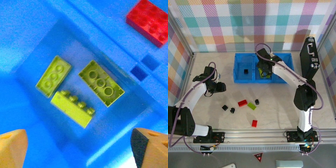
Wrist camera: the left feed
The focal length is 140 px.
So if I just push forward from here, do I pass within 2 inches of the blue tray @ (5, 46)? Nope
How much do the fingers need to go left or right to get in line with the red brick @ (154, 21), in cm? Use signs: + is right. +10
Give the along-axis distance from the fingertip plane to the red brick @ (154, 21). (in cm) 13
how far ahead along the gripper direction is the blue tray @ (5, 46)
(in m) 0.14
